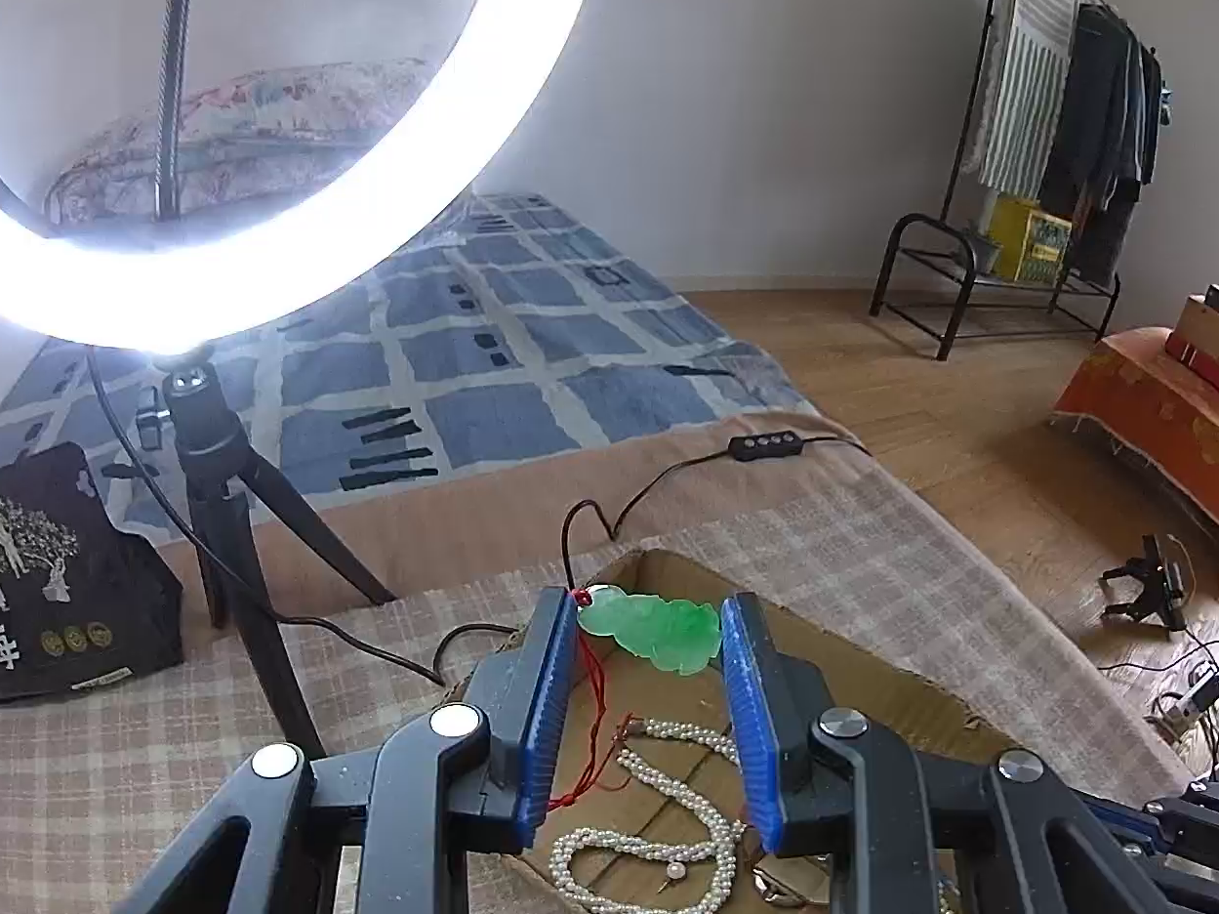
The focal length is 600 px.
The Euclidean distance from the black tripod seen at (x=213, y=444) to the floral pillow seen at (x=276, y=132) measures 721mm.
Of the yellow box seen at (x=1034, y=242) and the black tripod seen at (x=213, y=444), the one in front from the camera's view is the black tripod.
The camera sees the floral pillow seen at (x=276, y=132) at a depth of 636mm.
